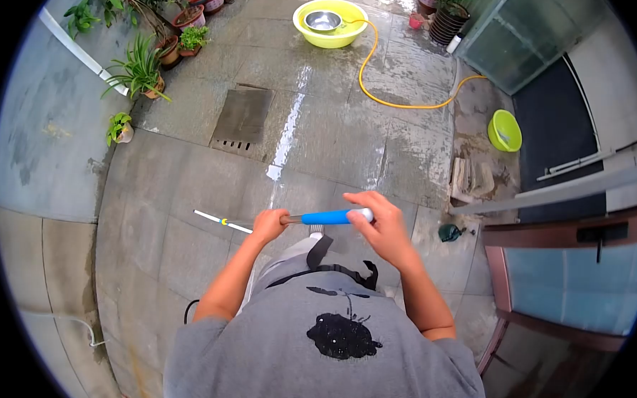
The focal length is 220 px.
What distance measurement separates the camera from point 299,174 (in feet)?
4.876

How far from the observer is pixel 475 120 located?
1.506 m

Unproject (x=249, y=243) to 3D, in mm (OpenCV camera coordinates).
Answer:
(-164, 108, 501)

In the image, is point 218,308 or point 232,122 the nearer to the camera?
point 218,308

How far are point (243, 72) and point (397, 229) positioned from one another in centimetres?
189.0

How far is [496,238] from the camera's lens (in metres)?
1.350

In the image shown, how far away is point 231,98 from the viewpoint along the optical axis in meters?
1.560

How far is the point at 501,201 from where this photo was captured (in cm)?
144.4

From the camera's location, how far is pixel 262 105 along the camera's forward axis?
162.5 centimetres

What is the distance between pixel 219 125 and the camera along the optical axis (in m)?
1.552

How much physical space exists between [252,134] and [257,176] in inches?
12.48

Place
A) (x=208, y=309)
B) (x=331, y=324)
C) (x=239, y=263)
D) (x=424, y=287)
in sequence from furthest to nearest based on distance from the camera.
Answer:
(x=239, y=263) > (x=208, y=309) > (x=424, y=287) > (x=331, y=324)

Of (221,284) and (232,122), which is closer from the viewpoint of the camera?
(221,284)

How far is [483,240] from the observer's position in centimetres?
137.4

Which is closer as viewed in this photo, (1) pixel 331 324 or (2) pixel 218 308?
(1) pixel 331 324

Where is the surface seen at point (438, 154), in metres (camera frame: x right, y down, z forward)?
(0.925, -0.329, 1.485)

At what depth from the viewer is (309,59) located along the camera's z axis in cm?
160.0

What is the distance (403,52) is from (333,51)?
677 millimetres

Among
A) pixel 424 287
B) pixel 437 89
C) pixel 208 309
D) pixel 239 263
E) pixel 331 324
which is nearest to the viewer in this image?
pixel 331 324

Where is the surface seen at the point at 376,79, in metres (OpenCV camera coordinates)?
(0.477, -0.979, 1.562)

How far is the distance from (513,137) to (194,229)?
2846 mm

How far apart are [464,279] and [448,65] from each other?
6.601 ft

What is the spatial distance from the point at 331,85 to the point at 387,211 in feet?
5.038
